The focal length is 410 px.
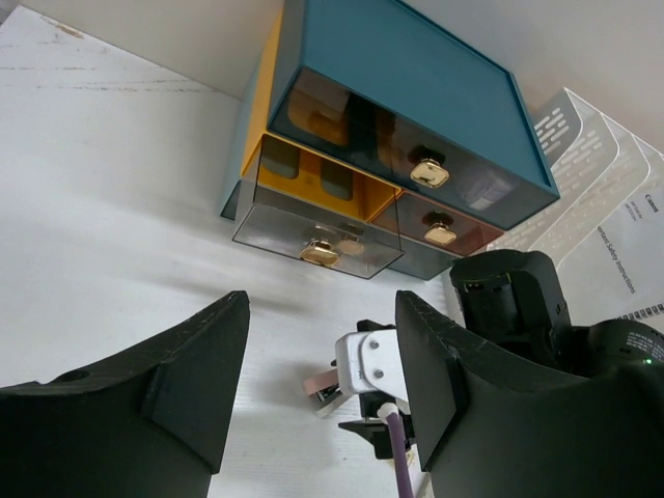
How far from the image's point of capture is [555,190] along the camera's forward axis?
1.495 feet

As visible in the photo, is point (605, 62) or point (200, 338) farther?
point (605, 62)

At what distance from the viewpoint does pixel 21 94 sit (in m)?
0.438

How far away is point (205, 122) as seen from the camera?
1.814ft

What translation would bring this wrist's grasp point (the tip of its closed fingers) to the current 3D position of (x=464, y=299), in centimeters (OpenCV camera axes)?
(10.2, 1.7, 15.1)

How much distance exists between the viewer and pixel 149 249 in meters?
0.431

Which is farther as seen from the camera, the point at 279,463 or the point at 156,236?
the point at 156,236

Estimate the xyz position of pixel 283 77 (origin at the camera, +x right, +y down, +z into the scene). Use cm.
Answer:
(-4.6, -15.9, 36.3)

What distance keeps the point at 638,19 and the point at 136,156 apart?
0.644m

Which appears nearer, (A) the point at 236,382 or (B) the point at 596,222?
(A) the point at 236,382

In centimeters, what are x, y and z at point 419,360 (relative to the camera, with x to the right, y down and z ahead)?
(2.2, 2.7, 10.4)

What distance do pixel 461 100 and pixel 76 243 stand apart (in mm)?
430

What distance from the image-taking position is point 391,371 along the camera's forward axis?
0.275 metres

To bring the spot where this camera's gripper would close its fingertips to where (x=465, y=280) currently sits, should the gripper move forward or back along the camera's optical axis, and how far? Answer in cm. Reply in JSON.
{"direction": "forward", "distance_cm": 14.4}

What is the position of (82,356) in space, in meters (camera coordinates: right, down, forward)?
(-0.223, 0.090, 0.355)

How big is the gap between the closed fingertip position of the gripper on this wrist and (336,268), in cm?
26.7

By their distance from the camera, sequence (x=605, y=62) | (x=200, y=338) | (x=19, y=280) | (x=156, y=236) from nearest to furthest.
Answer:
(x=200, y=338)
(x=19, y=280)
(x=156, y=236)
(x=605, y=62)

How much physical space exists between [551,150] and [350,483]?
477 mm

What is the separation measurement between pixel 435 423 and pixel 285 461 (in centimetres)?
36.0

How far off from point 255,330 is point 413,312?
0.358 m

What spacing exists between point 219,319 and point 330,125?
11.72 inches

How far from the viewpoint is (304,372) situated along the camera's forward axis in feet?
1.493

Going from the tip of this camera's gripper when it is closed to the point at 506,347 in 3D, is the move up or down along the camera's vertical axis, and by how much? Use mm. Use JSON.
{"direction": "down", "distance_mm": 50}

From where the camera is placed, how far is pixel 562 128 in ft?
1.729

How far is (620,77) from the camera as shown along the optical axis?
575 millimetres

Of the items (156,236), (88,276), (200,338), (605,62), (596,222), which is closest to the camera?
(200,338)

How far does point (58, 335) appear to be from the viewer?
0.352 m
